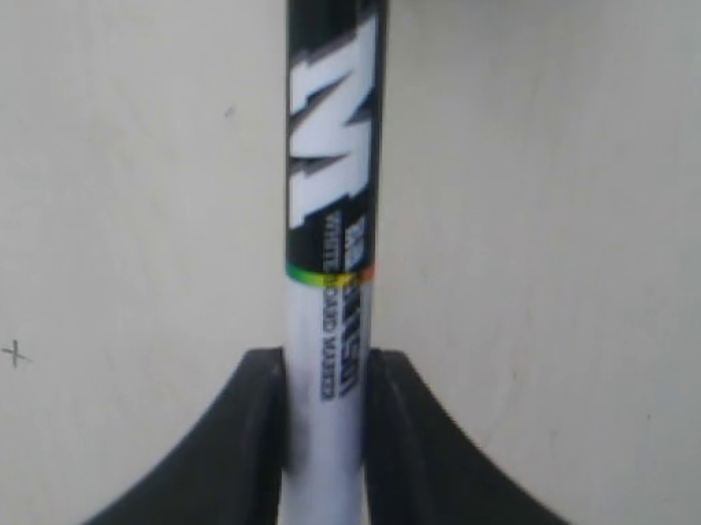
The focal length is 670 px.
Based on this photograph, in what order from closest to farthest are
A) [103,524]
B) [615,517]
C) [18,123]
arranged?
[103,524]
[18,123]
[615,517]

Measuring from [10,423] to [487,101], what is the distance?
172 mm

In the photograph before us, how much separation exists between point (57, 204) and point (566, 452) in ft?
0.51

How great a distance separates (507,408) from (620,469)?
0.04 meters

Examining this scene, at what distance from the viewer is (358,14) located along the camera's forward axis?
81 millimetres

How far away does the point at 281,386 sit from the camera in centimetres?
10.3

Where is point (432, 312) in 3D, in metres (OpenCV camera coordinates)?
(0.021, 0.013, 0.180)

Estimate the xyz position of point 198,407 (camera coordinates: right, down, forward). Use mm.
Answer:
(-45, 43, 201)

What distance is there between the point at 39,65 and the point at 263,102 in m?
0.06

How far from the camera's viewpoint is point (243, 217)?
0.566 ft

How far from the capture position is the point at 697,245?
165mm

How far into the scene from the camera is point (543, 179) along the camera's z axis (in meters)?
0.16

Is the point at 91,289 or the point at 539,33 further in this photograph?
the point at 91,289

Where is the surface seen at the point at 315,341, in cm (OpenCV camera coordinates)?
(-0.5, 1.1, 9.9)

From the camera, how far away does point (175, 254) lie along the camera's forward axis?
0.18 m

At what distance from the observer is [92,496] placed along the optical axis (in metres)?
0.22

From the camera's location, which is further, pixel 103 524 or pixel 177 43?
pixel 177 43

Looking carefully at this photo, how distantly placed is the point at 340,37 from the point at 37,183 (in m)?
0.12

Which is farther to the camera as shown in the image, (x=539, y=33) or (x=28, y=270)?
(x=28, y=270)

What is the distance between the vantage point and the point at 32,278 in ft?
0.61

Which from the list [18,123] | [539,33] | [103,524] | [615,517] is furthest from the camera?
[615,517]

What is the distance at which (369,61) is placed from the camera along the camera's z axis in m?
0.09

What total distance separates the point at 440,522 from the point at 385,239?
106 millimetres
